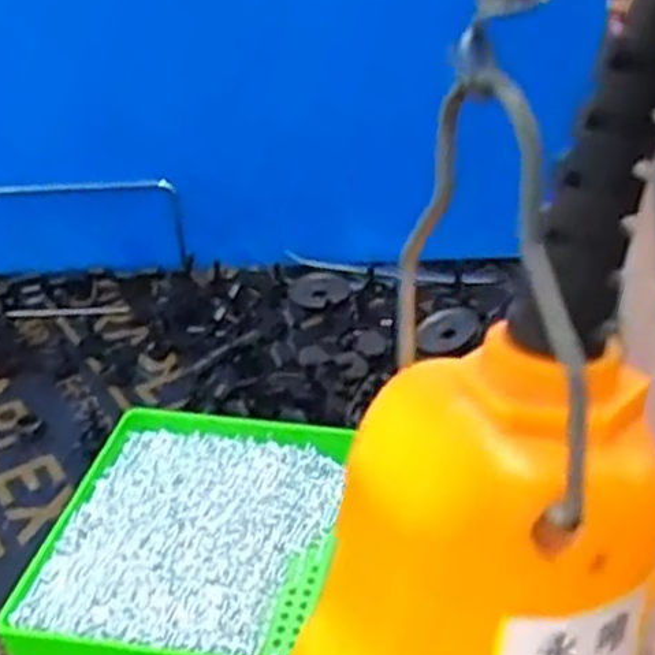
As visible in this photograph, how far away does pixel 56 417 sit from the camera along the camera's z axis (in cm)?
57.6

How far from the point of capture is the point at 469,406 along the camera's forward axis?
10.8cm

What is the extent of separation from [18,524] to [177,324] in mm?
182

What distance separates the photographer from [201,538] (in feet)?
1.477

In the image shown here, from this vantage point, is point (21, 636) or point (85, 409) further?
point (85, 409)

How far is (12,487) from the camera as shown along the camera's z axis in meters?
0.532

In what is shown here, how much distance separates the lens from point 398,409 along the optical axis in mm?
115

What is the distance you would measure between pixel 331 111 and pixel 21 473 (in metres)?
0.267

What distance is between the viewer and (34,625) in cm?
41.0

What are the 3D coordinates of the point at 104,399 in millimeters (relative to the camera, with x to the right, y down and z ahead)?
(-136, 44, 587)

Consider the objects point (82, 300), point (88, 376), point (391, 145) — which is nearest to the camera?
point (391, 145)

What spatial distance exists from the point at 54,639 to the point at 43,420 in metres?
0.193

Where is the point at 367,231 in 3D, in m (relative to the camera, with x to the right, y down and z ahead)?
(0.027, -0.065, 0.647)

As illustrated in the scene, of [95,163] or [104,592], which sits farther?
[95,163]

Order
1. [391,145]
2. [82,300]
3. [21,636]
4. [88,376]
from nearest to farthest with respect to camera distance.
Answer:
[21,636] < [391,145] < [88,376] < [82,300]

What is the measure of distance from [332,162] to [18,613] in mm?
311

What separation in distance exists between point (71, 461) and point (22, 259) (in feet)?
0.744

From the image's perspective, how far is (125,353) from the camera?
62.5cm

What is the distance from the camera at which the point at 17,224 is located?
69.9 cm

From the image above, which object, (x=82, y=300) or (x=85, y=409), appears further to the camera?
(x=82, y=300)

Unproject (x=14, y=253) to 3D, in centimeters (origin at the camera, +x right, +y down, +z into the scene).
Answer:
(-23.2, -5.5, 71.3)

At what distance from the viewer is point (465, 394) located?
0.357ft

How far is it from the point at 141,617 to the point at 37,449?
171mm
